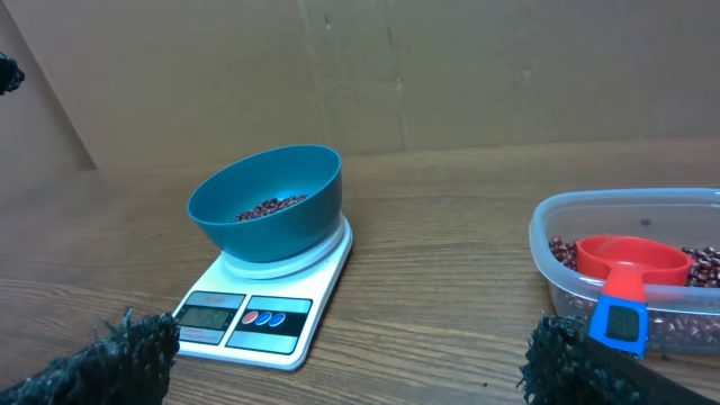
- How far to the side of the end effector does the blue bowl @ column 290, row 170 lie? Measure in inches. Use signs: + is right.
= -3.4
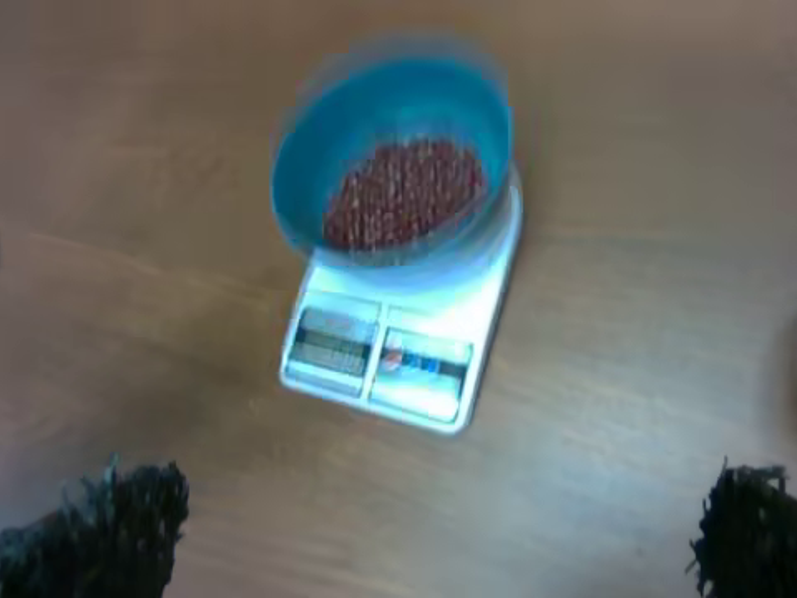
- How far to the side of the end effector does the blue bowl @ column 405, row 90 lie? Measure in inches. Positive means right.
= -1.4
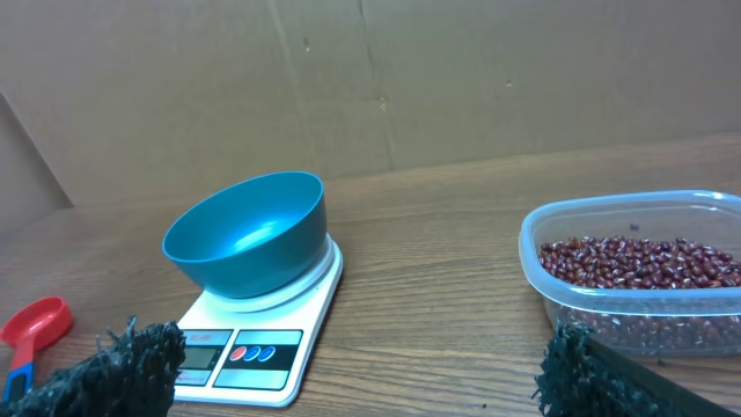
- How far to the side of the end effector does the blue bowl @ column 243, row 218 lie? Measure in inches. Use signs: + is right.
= -6.1
